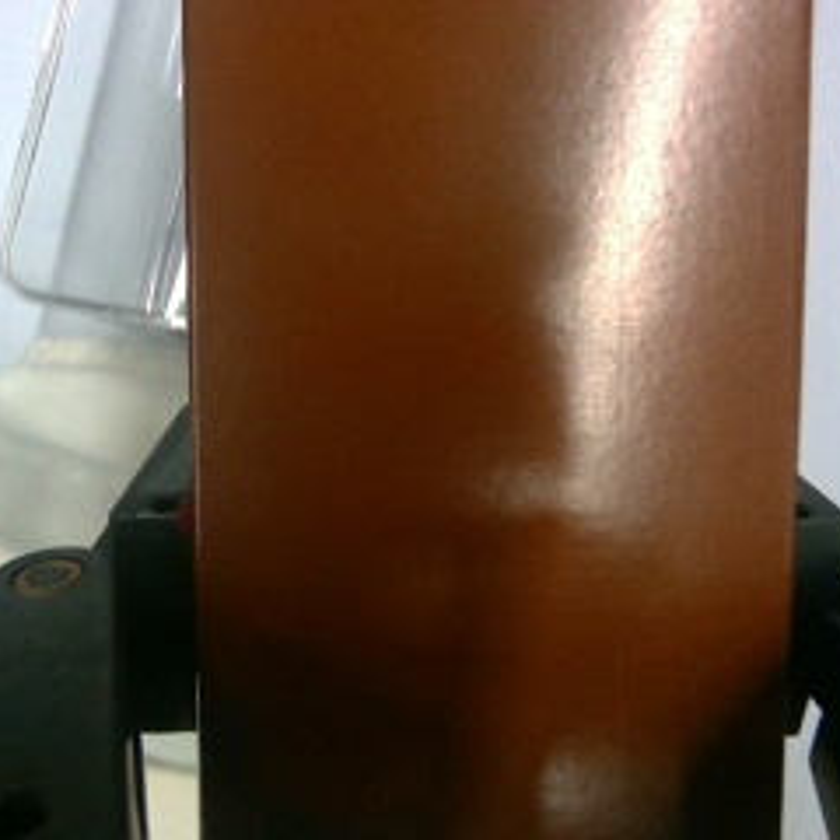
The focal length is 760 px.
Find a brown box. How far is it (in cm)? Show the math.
Position in the image: (491, 351)
Edges: (197, 420), (796, 420)
Span in the image = 796 − 197 = 599 px
Actual span ≈ 5.5 cm
Depth = focal length × actual span / span in the image = 760 × 5.5 / 599 = 7.0 cm
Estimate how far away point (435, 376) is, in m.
0.07
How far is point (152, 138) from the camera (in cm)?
25.4
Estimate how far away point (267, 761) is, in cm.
7.2
